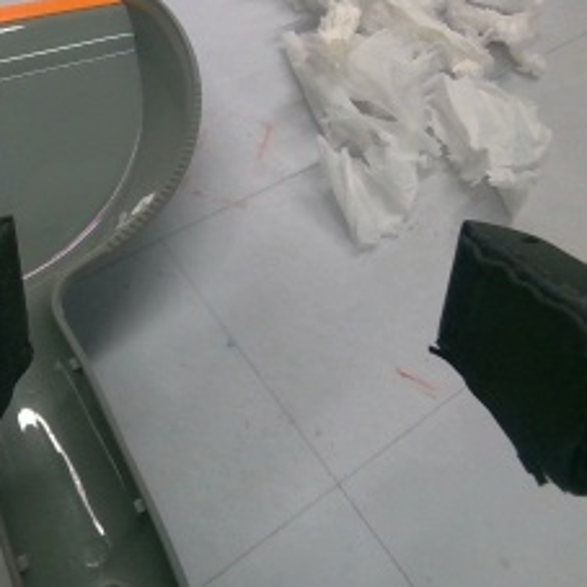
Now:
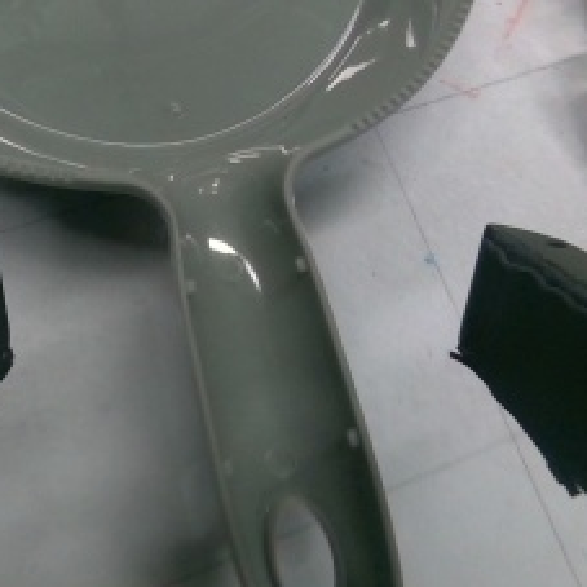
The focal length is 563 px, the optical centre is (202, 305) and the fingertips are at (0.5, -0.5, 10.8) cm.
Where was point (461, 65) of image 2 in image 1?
[227, 185]
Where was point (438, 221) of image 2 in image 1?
[232, 310]
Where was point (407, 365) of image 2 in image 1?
[228, 440]
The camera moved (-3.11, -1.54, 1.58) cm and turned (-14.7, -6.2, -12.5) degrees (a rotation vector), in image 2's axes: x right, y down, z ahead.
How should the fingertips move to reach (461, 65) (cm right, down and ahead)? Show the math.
Same point in image 1: (227, 185)
Lens distortion: small
Corrected for the turn = (227, 185) rotated by (14.7, 6.2, 12.5) degrees = (339, 36)
Disparity in x = 339 − 461 = -122 px
Pixels from centre = 339 − 202 = 137 px
Depth = (focal length × move right − pixels from centre × move ahead) ÷ disparity = (563 × (-3.11) − 137 × 1.58) ÷ (-122) = (-1750.93 − 216.46) ÷ (-122) = -1967.39 ÷ (-122) = 16.1 cm
Right of the camera = (x − centre x) × depth ÷ focal length = (461 − 202) × 16.1 ÷ 563 = 7.4 cm
Down from the camera = (y − centre y) × depth ÷ focal length = (65 − 305) × 16.1 ÷ 563 = -6.9 cm
Offset = (right, down, depth) − fingertips = (7.4, -6.9, 16.1) − (0.5, -0.5, 10.8) = (6.9, -6.4, 5.3) cm
Would the fingertips close on that exact spot? no
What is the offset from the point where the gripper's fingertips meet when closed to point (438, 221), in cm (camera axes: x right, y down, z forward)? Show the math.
Same point in image 1: (232, 310)
Lens distortion: small
Corrected for the turn = (232, 310) rotated by (14.7, 6.2, 12.5) degrees = (310, 177)
Disparity in x = 310 − 438 = -128 px
Pixels from centre = 310 − 202 = 108 px
Depth = (focal length × move right − pixels from centre × move ahead) ÷ disparity = (563 × (-3.11) − 108 × 1.58) ÷ (-128) = (-1750.93 − 170.64) ÷ (-128) = -1921.57 ÷ (-128) = 15.0 cm
Right of the camera = (x − centre x) × depth ÷ focal length = (438 − 202) × 15.0 ÷ 563 = 6.3 cm
Down from the camera = (y − centre y) × depth ÷ focal length = (221 − 305) × 15.0 ÷ 563 = -2.2 cm
Offset = (right, down, depth) − fingertips = (6.3, -2.2, 15.0) − (0.5, -0.5, 10.8) = (5.8, -1.7, 4.2) cm
Would the fingertips close on that exact spot? no
